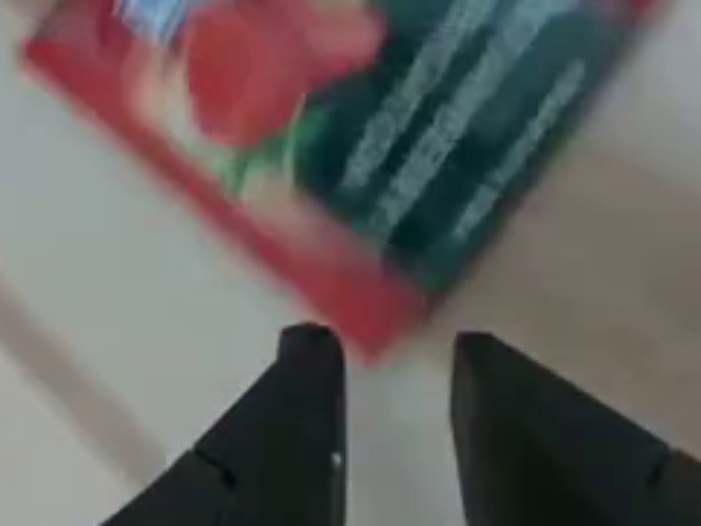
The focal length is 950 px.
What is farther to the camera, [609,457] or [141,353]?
[141,353]

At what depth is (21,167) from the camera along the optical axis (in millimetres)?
148

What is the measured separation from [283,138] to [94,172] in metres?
0.034

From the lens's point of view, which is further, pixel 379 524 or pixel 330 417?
pixel 379 524

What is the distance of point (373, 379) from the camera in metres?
0.127

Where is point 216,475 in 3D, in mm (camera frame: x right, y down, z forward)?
(-10, 16, 71)

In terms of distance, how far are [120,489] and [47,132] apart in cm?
5.6

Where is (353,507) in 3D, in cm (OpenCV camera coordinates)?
(0.0, 3.2, 12.7)

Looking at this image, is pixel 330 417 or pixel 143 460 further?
pixel 143 460

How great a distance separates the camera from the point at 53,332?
0.476 feet

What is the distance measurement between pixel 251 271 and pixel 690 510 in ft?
0.256

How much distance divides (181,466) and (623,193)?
68 millimetres

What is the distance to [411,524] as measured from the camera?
0.124 m

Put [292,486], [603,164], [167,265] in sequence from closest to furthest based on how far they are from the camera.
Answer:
[292,486], [603,164], [167,265]

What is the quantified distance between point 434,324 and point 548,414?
0.041 meters

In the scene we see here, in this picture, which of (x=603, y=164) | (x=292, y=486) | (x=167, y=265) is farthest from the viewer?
(x=167, y=265)

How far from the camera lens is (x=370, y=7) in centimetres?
12.6

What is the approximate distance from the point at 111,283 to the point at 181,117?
28 millimetres

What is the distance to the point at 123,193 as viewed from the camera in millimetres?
141

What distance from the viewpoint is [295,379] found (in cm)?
9.2

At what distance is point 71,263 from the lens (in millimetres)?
144

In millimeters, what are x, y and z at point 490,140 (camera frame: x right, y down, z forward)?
(18, -16, 121)

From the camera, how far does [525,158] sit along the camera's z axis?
0.120m
